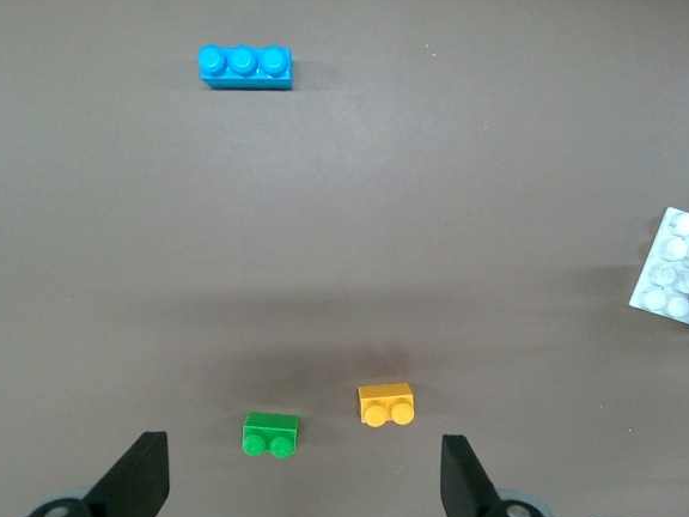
nearer item, the point at column 81, row 509 vs the point at column 487, row 150:
the point at column 81, row 509
distance from the point at column 208, row 286 to the point at column 337, row 281:
0.15m
lens-to-point at column 99, row 362 distance:
0.56m
